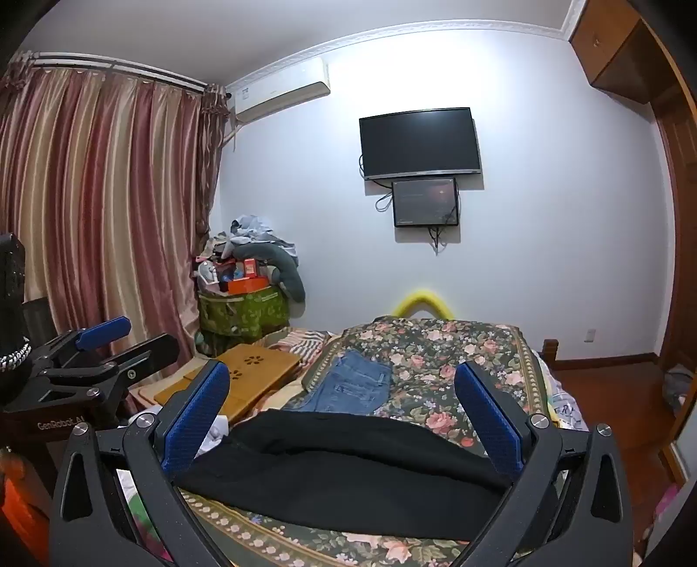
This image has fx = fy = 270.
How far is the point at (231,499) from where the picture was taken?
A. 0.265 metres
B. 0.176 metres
A.
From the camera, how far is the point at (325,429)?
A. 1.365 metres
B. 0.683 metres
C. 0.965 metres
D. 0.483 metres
D.
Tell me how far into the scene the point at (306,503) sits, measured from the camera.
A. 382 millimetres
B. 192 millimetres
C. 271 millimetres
C.
